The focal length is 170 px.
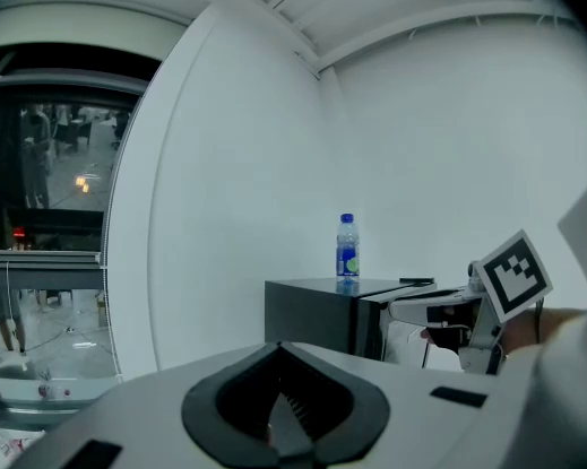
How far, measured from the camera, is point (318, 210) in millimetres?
865

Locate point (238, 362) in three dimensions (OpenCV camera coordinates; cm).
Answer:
(-3.0, 7.1, 7.6)

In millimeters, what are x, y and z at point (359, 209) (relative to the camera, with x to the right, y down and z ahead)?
(382, -148, 980)

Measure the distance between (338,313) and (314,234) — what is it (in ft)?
1.829

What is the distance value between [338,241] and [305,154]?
1.825 feet

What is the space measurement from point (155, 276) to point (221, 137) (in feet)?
1.587

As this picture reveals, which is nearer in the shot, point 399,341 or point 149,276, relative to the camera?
point 399,341

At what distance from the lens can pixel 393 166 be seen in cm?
88.9

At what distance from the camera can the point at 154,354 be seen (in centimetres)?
27.3

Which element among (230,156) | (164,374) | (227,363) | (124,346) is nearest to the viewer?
(164,374)

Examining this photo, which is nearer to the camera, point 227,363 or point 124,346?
point 227,363

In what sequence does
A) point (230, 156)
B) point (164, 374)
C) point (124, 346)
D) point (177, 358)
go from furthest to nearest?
point (230, 156), point (177, 358), point (124, 346), point (164, 374)

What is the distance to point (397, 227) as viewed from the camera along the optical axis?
85.1cm

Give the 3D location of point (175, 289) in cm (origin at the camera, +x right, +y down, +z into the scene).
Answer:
(-30.2, 13.9, 36.3)

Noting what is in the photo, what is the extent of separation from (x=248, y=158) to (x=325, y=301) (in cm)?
54.1

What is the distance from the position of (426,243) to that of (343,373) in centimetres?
93.3

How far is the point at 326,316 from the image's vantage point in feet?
0.989

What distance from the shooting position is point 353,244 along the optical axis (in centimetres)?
49.7

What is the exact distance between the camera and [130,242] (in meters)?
0.291

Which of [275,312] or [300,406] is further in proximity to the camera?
[275,312]

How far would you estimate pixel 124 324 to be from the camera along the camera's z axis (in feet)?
0.801

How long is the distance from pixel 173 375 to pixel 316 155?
1.030 metres

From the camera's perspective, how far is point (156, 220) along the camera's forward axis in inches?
13.97
